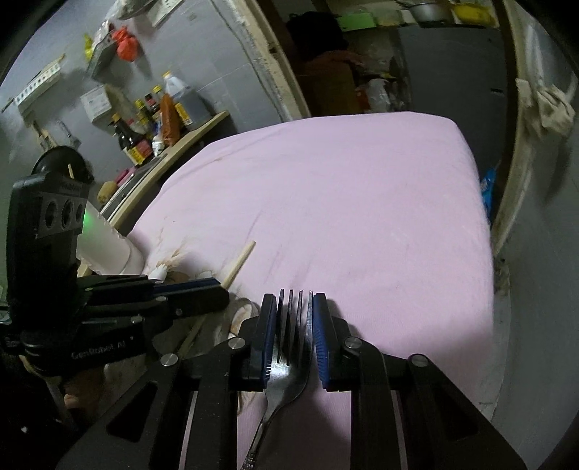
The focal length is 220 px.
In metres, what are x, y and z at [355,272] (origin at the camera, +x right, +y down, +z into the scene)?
(0.038, 0.017, 0.129)

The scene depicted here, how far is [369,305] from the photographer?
11.3 cm

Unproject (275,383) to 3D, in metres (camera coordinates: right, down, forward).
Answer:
(-0.008, 0.076, 0.103)

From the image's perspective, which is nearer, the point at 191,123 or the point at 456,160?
the point at 456,160

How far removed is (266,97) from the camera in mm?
566

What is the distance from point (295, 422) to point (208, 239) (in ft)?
0.564

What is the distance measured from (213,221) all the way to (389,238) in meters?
0.168

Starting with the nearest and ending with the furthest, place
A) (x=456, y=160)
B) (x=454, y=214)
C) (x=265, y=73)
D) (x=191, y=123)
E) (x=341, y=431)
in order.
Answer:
(x=341, y=431) → (x=454, y=214) → (x=456, y=160) → (x=265, y=73) → (x=191, y=123)

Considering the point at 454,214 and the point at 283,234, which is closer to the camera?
the point at 454,214

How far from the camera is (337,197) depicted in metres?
0.172

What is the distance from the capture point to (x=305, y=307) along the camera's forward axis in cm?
12.7

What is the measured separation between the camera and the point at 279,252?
6.34 inches

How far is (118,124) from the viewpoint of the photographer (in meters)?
0.572

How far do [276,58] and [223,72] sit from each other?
182 mm

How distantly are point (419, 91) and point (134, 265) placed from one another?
1.000 m

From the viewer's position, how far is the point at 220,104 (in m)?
0.633

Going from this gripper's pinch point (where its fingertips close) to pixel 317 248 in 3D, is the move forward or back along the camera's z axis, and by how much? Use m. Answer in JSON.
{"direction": "forward", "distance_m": 0.021}

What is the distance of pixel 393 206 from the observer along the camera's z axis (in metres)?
0.147

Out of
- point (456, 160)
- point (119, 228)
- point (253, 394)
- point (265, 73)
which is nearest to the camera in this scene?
point (253, 394)

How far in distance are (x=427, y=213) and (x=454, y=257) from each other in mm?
39

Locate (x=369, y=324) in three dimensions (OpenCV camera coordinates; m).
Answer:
(0.041, 0.043, 0.107)

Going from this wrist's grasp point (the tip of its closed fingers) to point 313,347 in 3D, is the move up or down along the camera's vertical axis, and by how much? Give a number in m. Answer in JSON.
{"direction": "down", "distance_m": 0.020}

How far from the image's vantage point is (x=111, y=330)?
0.075 meters

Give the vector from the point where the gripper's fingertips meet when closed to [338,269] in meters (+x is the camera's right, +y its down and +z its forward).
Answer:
(0.028, -0.020, 0.005)

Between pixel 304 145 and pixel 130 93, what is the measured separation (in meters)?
1.059

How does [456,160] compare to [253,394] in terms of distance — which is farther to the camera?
[456,160]

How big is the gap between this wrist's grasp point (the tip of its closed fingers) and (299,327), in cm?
1.5
